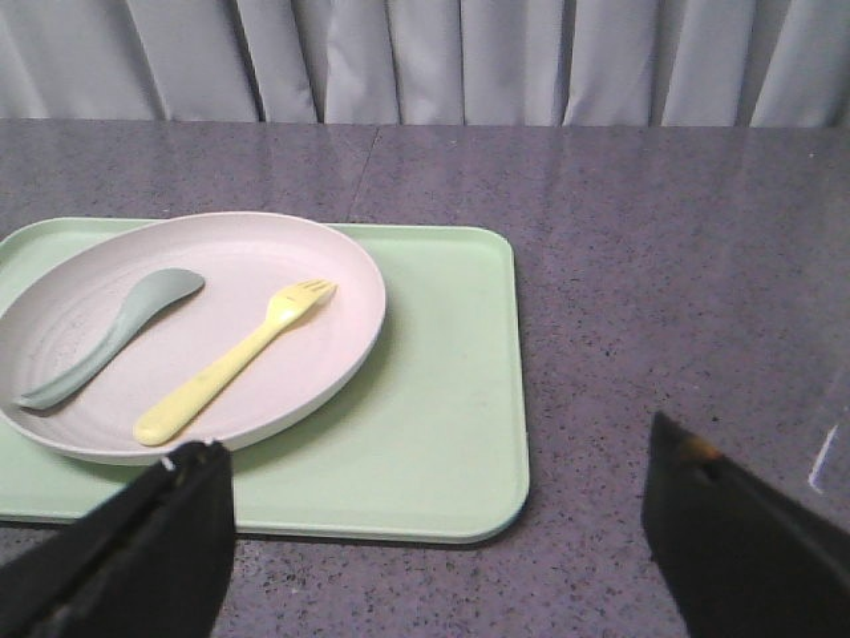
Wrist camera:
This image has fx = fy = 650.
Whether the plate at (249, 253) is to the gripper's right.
No.
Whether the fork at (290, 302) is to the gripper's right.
No.
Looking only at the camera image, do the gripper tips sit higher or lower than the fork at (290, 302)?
Lower.
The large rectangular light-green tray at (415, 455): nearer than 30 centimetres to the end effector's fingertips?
Yes.
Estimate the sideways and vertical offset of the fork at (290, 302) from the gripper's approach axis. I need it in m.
Left by 0.088 metres; down by 0.075 metres.
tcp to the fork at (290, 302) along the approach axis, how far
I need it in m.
Roughly 0.292 metres.
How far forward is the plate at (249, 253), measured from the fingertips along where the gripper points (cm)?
Roughly 35.4 centimetres.
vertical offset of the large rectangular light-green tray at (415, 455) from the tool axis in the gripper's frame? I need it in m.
Down by 0.119 metres.
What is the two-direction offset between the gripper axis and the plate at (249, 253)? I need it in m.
Left by 0.129 metres; down by 0.060 metres.
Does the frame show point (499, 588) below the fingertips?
Yes.
